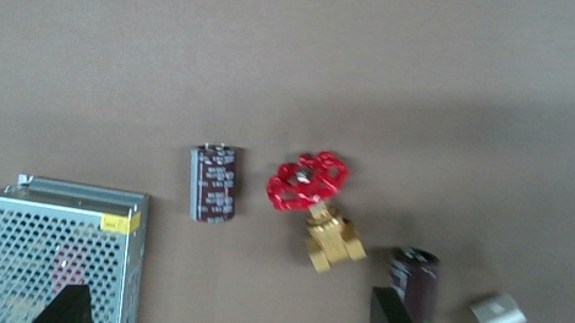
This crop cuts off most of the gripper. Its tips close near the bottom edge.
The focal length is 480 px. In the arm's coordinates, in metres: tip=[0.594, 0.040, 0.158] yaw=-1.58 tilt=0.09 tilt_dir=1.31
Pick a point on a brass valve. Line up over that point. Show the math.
Brass valve: at (335, 239)
Going straight down, the gripper lands at: (266, 208)
Offset right in the picture: about 0.045 m
Offset up in the picture: about -0.015 m
Picture right, in the arm's axes = (cos(yaw), sin(yaw)) = (cos(-1.58), sin(-1.58)) = (-0.009, -1.000)
Picture up, in the arm's axes = (-sin(yaw), cos(yaw)) = (1.000, -0.009)
Move = offset right * picture right + offset up * picture up = 0.045 * (-0.009, -1.000) + (-0.015) * (1.000, -0.009) = (-0.015, -0.045) m
New position = tip + move = (0.594, 0.040) + (-0.015, -0.045) = (0.579, -0.005) m
Length of the move = sqrt((-0.015)^2 + (-0.045)^2) = 0.047 m
Already lined up (within 0.02 m)? 0.047 >= 0.02, so no
